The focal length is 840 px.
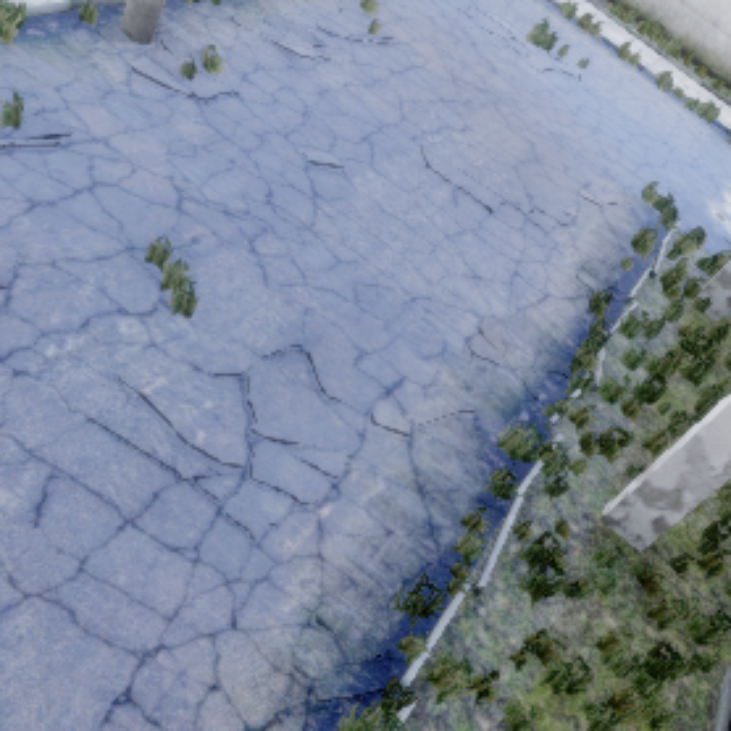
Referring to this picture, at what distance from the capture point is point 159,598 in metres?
6.64

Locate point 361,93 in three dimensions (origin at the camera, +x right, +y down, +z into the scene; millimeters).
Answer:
(-57, -4686, 14972)

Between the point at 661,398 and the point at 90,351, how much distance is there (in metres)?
8.29

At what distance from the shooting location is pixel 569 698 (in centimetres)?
778

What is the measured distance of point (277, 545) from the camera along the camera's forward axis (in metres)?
7.51

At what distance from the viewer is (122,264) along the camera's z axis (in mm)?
9161

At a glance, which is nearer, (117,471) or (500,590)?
(117,471)

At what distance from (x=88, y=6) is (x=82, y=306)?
595cm

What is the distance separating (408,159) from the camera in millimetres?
14058

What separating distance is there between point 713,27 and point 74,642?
1134 inches

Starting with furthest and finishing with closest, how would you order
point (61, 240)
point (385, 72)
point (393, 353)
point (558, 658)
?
point (385, 72)
point (393, 353)
point (61, 240)
point (558, 658)

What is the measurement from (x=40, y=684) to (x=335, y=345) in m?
5.11

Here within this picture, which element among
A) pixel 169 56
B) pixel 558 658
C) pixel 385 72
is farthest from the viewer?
pixel 385 72

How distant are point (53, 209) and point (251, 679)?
5.57m

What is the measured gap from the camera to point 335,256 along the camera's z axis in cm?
1112

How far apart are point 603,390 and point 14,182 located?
7.85 meters

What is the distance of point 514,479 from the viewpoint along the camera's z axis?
358 inches

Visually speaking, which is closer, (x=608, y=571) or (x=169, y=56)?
(x=608, y=571)

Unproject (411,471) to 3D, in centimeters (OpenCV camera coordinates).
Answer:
(50, 117, 895)

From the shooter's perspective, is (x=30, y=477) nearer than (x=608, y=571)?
Yes

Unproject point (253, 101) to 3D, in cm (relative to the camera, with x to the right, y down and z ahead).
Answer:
(-168, -394, 1300)

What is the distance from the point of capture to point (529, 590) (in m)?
8.47

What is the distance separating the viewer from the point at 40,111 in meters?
10.4
